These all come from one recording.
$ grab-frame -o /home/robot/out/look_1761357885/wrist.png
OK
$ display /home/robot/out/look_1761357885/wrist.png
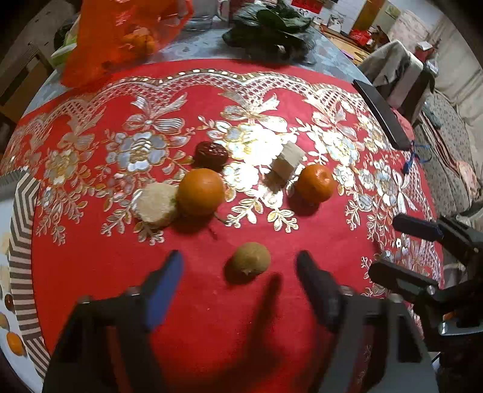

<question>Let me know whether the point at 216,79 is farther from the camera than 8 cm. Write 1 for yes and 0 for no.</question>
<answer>1</answer>
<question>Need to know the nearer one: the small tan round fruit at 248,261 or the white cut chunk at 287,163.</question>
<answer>The small tan round fruit</answer>
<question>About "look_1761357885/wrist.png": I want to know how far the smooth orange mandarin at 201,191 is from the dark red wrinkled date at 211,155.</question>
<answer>4.1 cm</answer>
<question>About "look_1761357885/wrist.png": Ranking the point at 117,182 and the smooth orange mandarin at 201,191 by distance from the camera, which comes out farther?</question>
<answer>The point at 117,182</answer>
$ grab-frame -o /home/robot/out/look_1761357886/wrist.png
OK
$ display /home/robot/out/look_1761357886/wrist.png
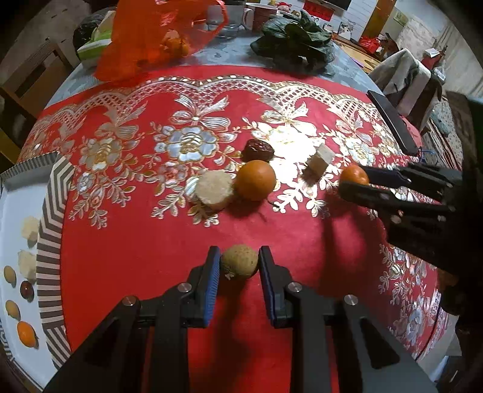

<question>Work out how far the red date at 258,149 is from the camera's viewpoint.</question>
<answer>16.7 cm</answer>
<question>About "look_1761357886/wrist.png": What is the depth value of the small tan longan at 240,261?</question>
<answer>10.8 cm</answer>
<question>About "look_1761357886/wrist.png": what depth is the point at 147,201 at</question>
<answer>15.3 cm</answer>
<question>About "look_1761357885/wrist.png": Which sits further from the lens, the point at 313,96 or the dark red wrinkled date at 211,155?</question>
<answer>The point at 313,96</answer>
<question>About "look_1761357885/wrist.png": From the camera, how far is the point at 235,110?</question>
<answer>18.1 cm</answer>
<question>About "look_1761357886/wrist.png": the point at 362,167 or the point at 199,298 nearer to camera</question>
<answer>The point at 199,298</answer>
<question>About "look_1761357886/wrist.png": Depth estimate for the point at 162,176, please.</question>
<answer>16.3 cm</answer>
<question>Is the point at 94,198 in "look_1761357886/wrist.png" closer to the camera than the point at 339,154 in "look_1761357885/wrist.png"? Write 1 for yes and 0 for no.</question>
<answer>1</answer>
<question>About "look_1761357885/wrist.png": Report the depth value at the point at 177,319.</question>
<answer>11.3 cm</answer>
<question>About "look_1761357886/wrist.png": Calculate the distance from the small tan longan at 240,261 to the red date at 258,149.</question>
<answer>10.5 cm</answer>
